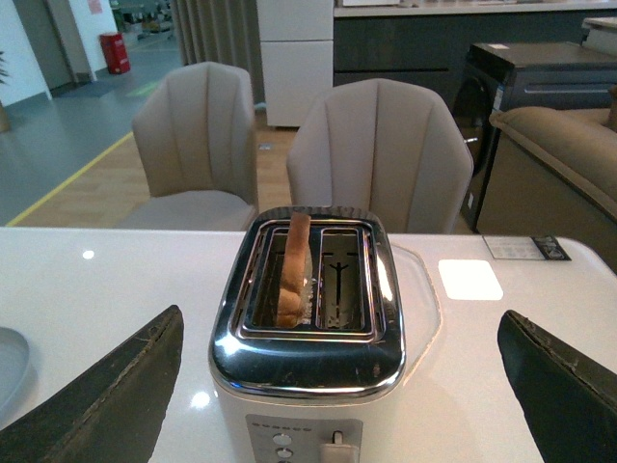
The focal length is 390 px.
Prompt: If I'm looking through this camera, how far away is the bread at (292, 268)?
Response: 32.6 centimetres

Prompt: Is the point at (554, 163) less than 90 centimetres out from the lens? Reply YES or NO.
Response: NO

Prompt: Give me the range from the camera to the point at (311, 183).
Response: 107.4 centimetres

Prompt: Estimate how far the point at (401, 123) lies from the bread at (292, 268) in the physical scene.
Response: 86.4 centimetres

Prompt: Is it the point at (273, 275) or the point at (258, 365) that's farther from the camera?
Response: the point at (273, 275)

